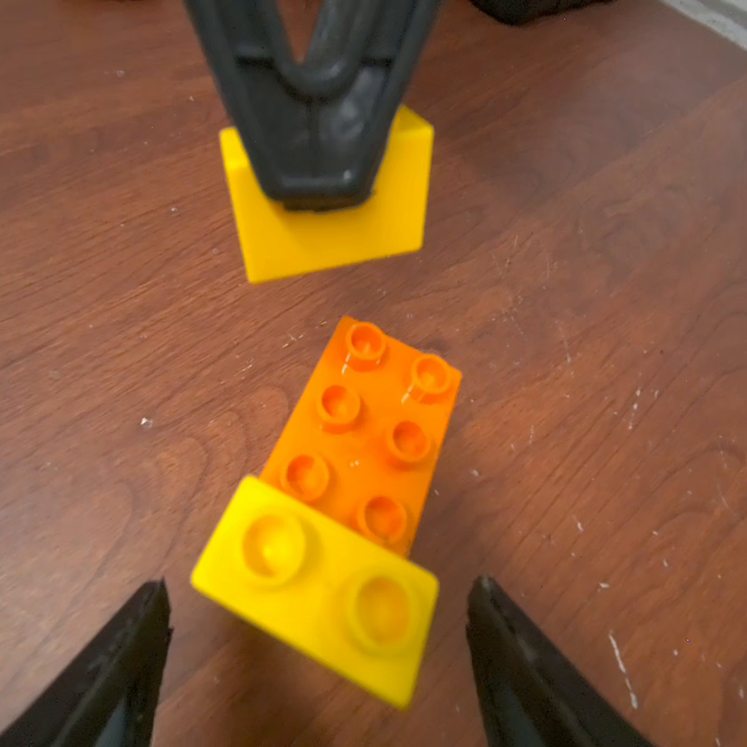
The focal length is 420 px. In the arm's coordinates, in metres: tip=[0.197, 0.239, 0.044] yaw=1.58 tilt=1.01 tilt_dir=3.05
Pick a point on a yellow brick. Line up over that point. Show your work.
Yellow brick: pixel (297, 574)
Spot straight below the gripper: (323, 605)
Error right in the picture ≈ -0.010 m
Error up in the picture ≈ 0.003 m
Picture right, in the arm's axes = (cos(yaw), sin(yaw)) = (cos(1.58), sin(1.58)) = (-0.009, 1.000)
Picture up, in the arm's axes = (-sin(yaw), cos(yaw)) = (-1.000, -0.009)
Move = error right · picture right + error up · picture up = -0.010 · (-0.009, 1.000) + 0.003 · (-1.000, -0.009) = (-0.003, -0.010) m
Goal = tip + move = (0.197, 0.239) + (-0.003, -0.010) = (0.194, 0.229) m
Distance to move = √((-0.003)² + (-0.010)²) = 0.010 m
Already lined up (within 0.02 m)? 0.010 < 0.02, so yes
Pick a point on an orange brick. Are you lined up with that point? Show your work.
Orange brick: pixel (355, 452)
Spot straight below the gripper: (323, 605)
Error right in the picture ≈ 0.002 m
Error up in the picture ≈ 0.024 m
Picture right, in the arm's axes = (cos(yaw), sin(yaw)) = (cos(1.58), sin(1.58)) = (-0.009, 1.000)
Picture up, in the arm's axes = (-sin(yaw), cos(yaw)) = (-1.000, -0.009)
Move = error right · picture right + error up · picture up = 0.002 · (-0.009, 1.000) + 0.024 · (-1.000, -0.009) = (-0.024, 0.002) m
Goal = tip + move = (0.197, 0.239) + (-0.024, 0.002) = (0.173, 0.241) m
Distance to move = √((-0.024)² + 0.002²) = 0.024 m
Lined up (within 0.02 m)? 0.024 ≥ 0.02, so no
